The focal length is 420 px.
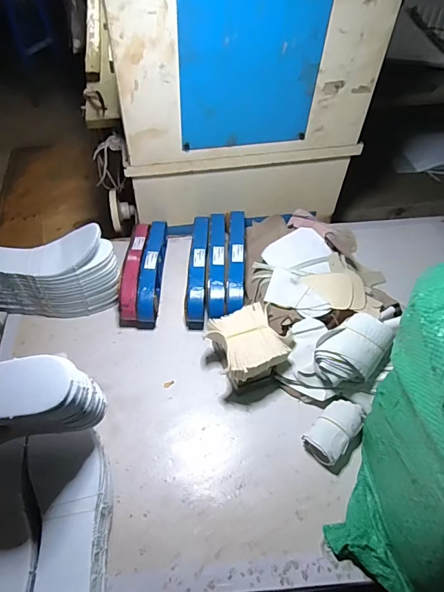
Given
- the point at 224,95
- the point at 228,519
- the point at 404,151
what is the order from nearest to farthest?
the point at 228,519 < the point at 224,95 < the point at 404,151

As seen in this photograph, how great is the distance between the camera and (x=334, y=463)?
2.119 feet

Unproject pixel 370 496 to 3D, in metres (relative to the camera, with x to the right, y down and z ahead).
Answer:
(0.225, 0.304, 0.624)

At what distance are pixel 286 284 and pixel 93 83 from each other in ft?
2.151

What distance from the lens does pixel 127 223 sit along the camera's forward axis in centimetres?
102.0

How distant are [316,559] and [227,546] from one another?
4.99 inches

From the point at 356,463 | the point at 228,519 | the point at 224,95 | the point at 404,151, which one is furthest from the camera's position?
the point at 404,151

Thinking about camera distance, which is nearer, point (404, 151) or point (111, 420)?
point (111, 420)

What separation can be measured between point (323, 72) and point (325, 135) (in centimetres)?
12.0

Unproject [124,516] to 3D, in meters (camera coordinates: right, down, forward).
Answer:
(-0.147, 0.335, 0.599)

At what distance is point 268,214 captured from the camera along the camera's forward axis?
1024 millimetres

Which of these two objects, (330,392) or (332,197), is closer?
(330,392)

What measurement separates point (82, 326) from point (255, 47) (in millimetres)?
582

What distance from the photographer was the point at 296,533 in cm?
59.7

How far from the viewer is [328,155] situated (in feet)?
3.029

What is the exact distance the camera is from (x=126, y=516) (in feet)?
1.964

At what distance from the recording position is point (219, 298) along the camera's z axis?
0.786 m

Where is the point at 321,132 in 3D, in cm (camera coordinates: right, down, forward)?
(19.3, -31.7, 87.6)

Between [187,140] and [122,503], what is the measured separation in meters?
0.661

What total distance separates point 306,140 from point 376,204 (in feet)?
1.284

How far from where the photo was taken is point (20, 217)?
208.1cm

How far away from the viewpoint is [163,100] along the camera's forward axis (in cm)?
76.6
